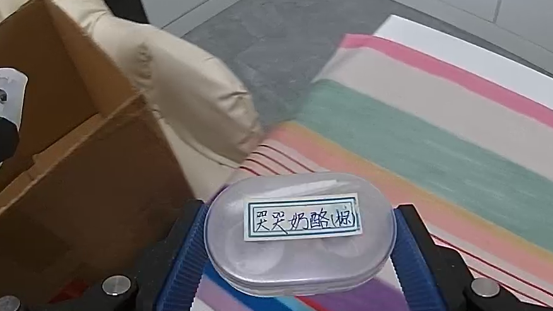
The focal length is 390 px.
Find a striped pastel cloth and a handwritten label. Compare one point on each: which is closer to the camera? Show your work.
Striped pastel cloth: at (552, 209), depth ≈ 34.5 cm
Handwritten label: at (299, 218), depth ≈ 11.3 cm
Depths: 11.3 < 34.5
Closer: handwritten label
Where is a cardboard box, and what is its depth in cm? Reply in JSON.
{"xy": [93, 187], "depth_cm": 26.6}
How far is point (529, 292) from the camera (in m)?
0.291
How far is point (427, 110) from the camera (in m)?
0.456
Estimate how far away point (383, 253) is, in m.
0.107
